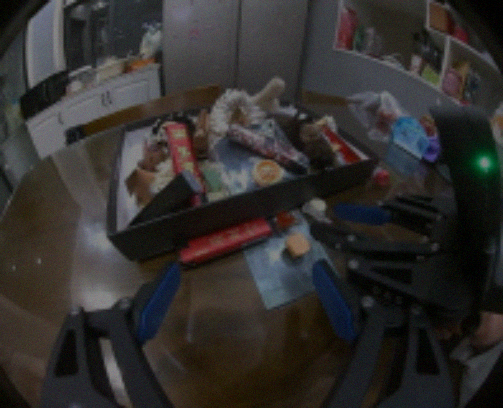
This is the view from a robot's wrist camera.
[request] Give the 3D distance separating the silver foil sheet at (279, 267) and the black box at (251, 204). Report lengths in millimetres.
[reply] Approximately 56 millimetres.
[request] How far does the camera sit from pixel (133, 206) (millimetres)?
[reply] Approximately 175 millimetres.
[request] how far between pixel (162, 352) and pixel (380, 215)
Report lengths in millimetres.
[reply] Approximately 205 millimetres.
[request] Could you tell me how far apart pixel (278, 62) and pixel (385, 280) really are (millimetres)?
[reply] Approximately 1363 millimetres.
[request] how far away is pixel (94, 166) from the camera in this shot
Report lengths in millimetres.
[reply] Approximately 232 millimetres.
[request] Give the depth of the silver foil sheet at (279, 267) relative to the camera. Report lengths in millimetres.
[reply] Approximately 152 millimetres.
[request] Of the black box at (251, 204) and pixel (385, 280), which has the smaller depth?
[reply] Pixel (385, 280).
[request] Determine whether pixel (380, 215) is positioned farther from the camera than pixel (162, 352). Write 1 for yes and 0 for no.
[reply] 1
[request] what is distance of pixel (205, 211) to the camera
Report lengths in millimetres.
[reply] Approximately 134 millimetres.
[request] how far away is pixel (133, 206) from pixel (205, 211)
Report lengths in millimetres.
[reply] Approximately 98 millimetres.
